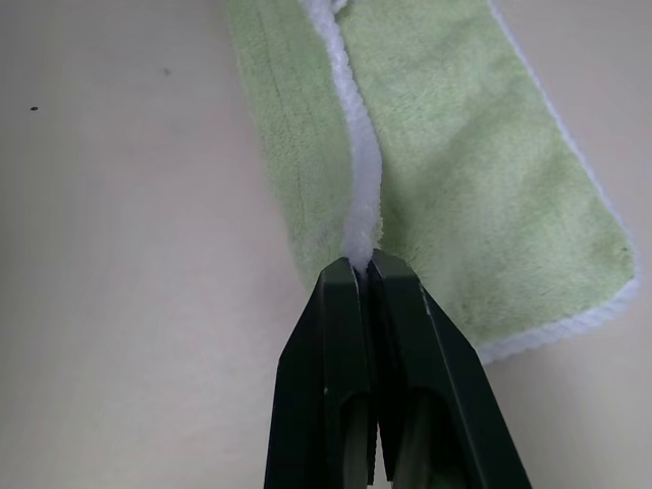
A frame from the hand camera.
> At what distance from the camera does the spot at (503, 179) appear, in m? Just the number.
0.198
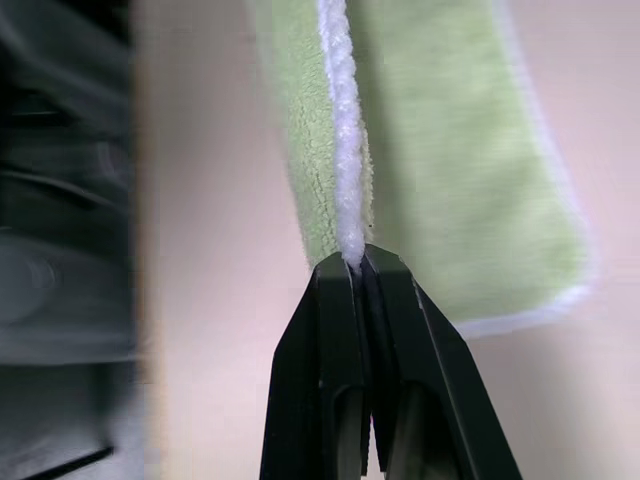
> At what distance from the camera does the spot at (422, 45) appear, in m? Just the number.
0.226
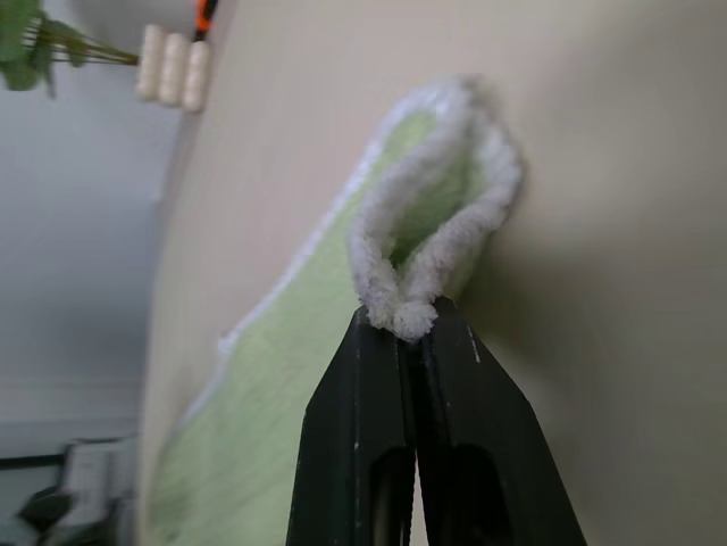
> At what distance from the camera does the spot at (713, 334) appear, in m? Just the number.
0.069
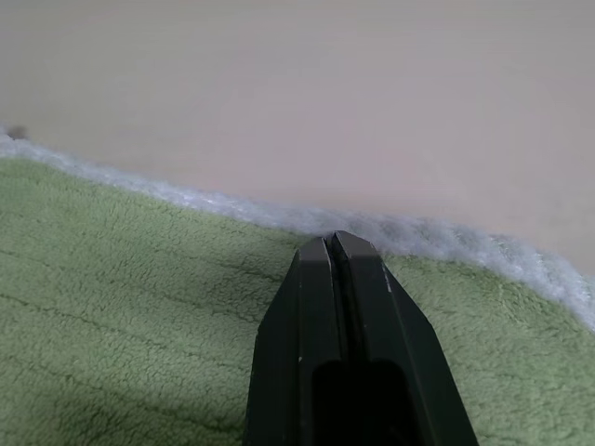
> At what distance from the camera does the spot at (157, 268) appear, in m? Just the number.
0.099
